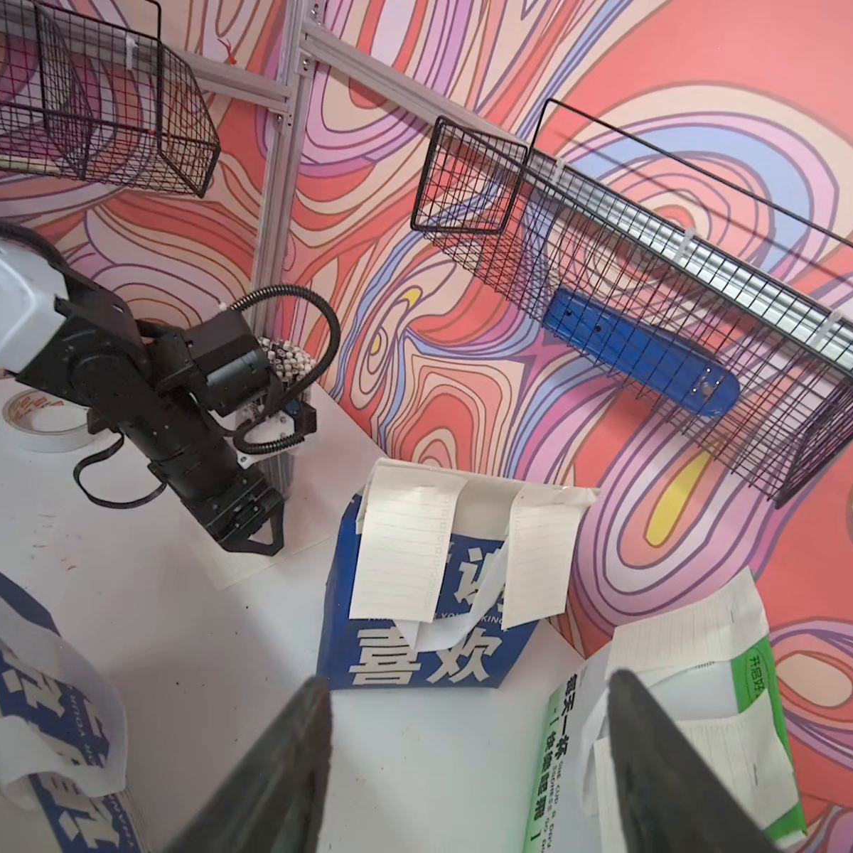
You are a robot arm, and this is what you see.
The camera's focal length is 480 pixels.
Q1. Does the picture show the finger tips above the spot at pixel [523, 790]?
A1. Yes.

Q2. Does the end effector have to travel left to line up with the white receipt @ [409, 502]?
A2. Yes.

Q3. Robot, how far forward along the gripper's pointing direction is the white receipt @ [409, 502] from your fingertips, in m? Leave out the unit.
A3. 0.246

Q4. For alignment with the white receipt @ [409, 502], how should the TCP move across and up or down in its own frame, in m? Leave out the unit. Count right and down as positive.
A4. -0.054, 0.128

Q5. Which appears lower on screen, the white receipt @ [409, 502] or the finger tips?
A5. The finger tips.

